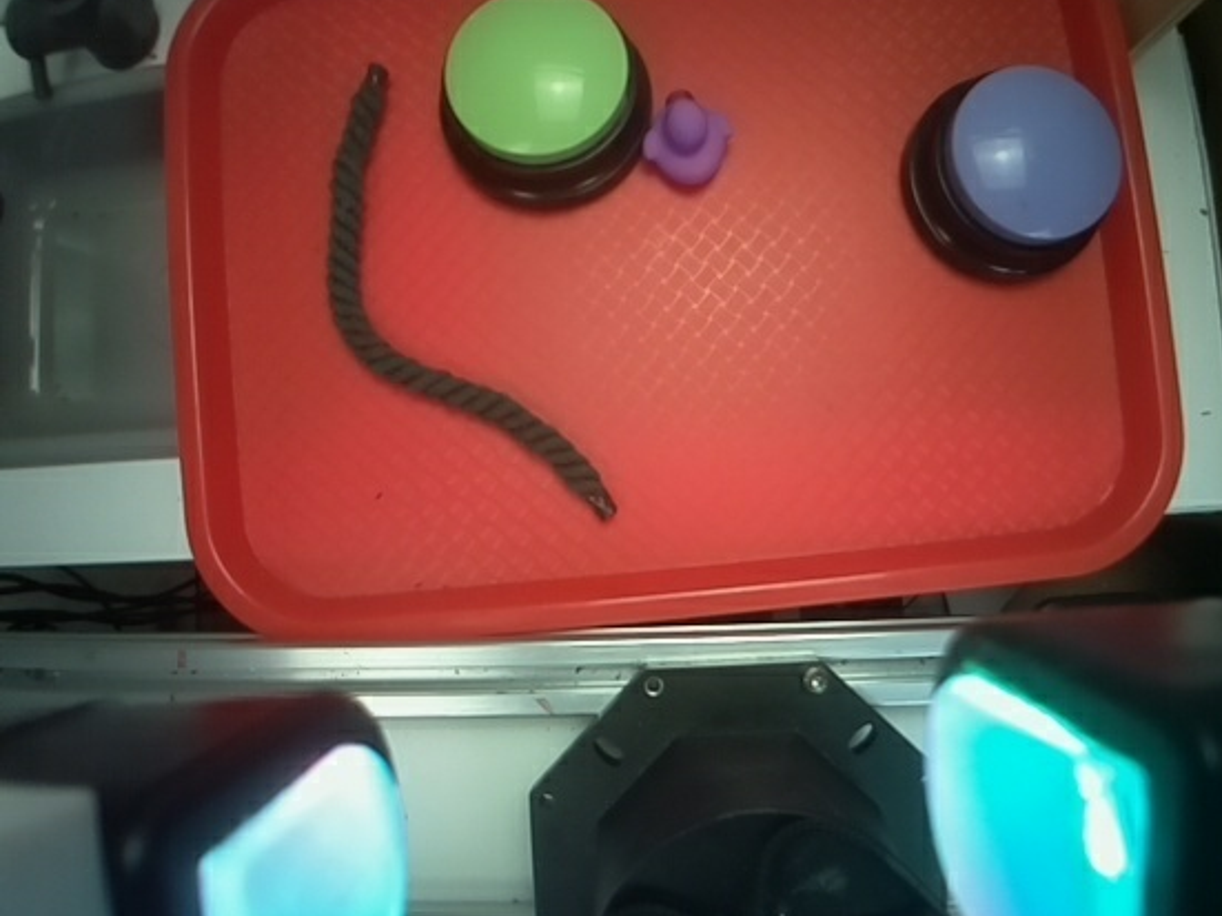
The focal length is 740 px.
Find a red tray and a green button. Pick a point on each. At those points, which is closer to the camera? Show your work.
Red tray: pixel (888, 486), depth ~ 29.9 cm
Green button: pixel (540, 78), depth ~ 26.4 cm
Compare the depths: 26.4 < 29.9
Closer to the camera: green button
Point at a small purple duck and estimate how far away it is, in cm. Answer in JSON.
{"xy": [688, 138], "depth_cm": 27.7}
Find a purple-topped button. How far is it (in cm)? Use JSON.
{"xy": [1016, 160], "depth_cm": 27.3}
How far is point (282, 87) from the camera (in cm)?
30.1
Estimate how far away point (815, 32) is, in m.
0.31
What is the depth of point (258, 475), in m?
0.29
